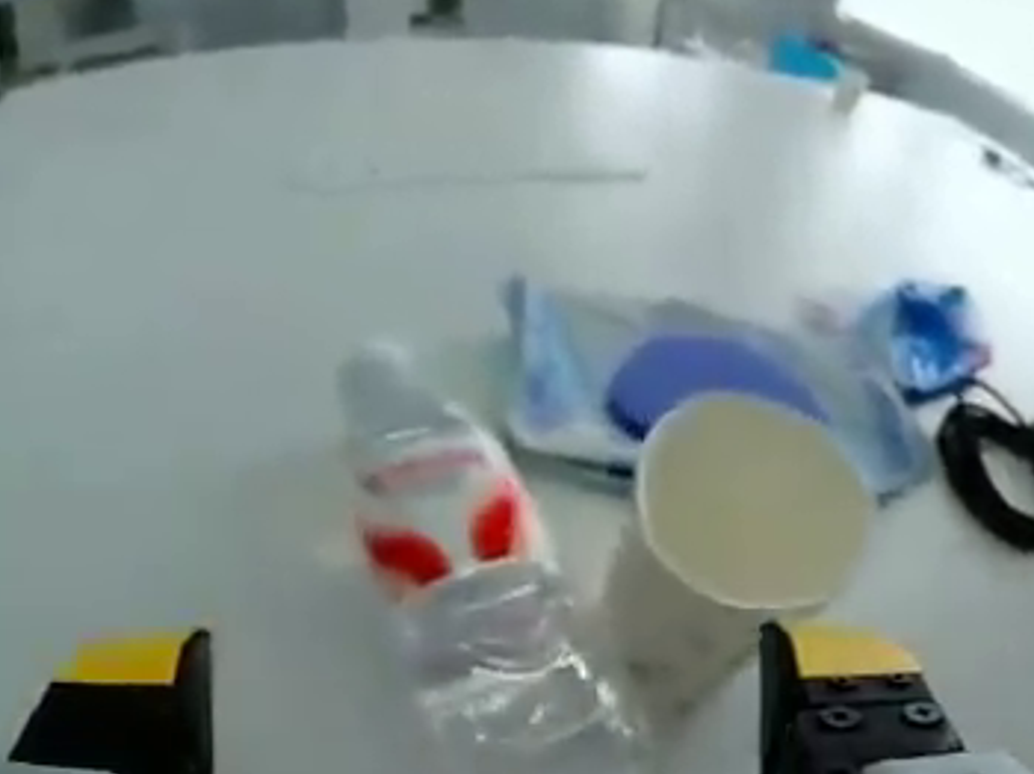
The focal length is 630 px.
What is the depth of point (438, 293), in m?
0.34
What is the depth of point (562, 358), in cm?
28.7
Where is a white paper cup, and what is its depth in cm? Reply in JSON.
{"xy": [745, 533], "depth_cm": 16.7}
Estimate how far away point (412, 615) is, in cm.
15.0
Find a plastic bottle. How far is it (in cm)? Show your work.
Location: (477, 548)
Edge pixels: (391, 612), (554, 557)
Size in pixels = √((554 - 391)² + (612 - 557)²) = 172 px
Physical size ≈ 4.5 cm
Distance from the camera = focal length × physical size / size in pixels = 630 × 4.5 / 172 = 16.5 cm
